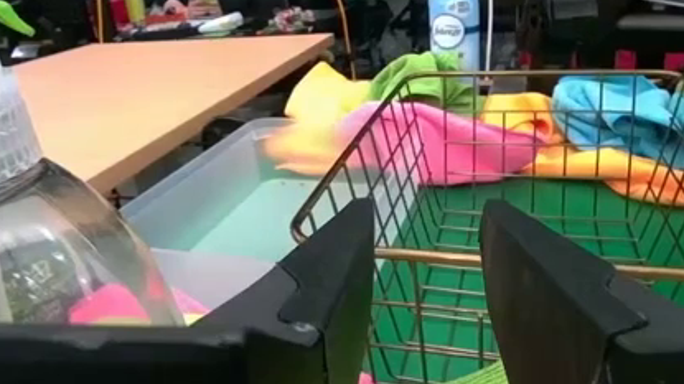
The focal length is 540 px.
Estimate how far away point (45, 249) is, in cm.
11.8
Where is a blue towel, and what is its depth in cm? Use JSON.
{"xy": [615, 112], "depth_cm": 52.5}
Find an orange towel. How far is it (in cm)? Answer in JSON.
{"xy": [641, 178], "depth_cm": 48.1}
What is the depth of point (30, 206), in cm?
11.8
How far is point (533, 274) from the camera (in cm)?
7.7
